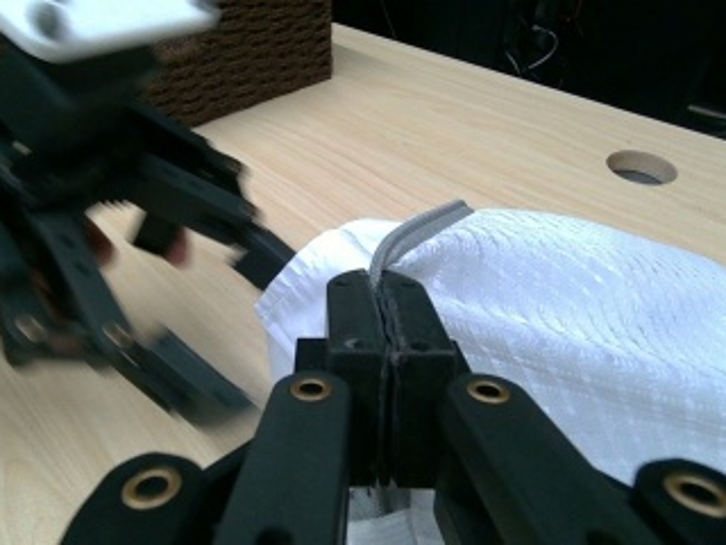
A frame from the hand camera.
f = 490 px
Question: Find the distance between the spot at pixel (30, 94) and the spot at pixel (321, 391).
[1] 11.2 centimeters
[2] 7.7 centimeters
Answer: [1]

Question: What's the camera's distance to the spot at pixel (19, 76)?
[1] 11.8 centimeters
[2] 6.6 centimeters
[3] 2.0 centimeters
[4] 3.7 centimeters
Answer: [1]

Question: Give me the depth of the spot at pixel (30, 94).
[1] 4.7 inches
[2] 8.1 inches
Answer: [1]

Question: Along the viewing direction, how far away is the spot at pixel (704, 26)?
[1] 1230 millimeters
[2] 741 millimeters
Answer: [1]

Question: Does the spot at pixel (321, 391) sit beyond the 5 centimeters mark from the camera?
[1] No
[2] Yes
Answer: [2]

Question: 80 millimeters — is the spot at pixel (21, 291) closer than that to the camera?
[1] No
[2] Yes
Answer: [1]

